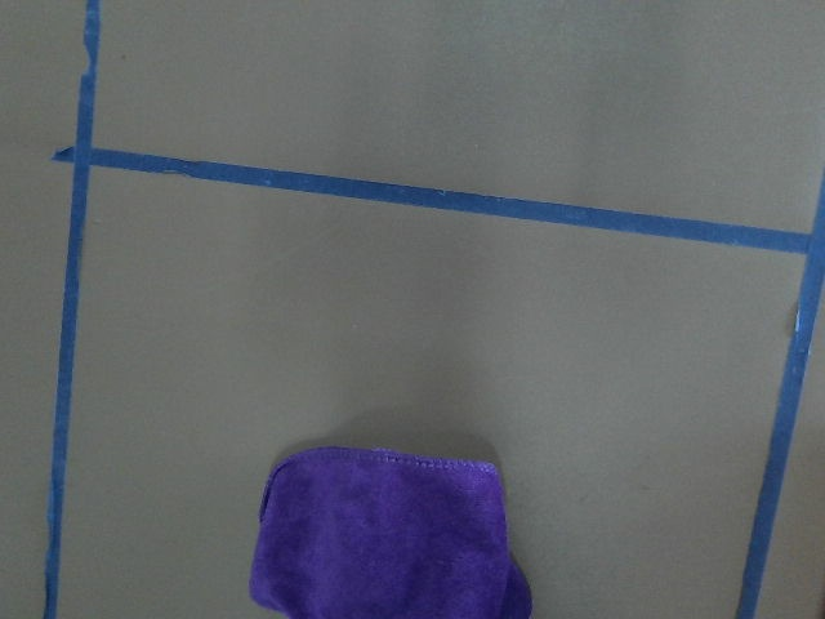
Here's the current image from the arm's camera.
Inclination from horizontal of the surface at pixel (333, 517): 24°
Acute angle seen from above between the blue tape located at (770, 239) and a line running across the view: 7°
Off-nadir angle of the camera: 9°
